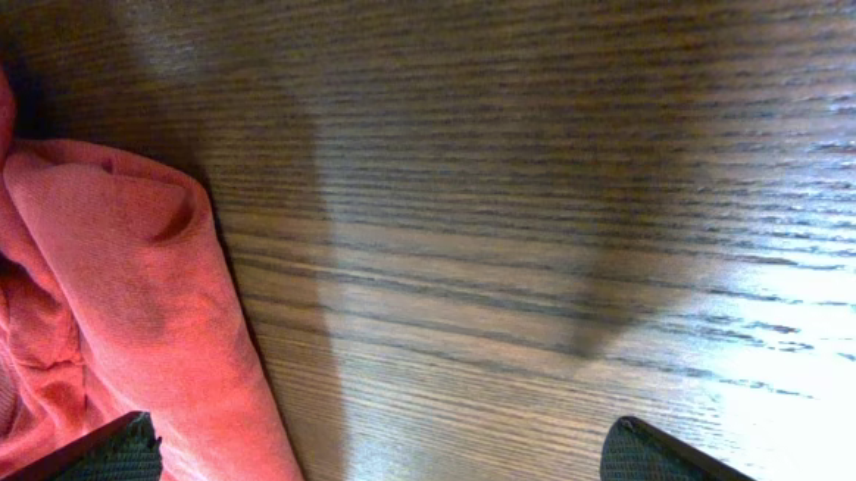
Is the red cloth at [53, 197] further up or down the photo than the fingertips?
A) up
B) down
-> A
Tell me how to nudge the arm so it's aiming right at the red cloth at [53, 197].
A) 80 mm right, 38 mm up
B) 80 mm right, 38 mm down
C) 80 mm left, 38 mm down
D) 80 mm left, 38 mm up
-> D
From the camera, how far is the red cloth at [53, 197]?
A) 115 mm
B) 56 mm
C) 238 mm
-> A
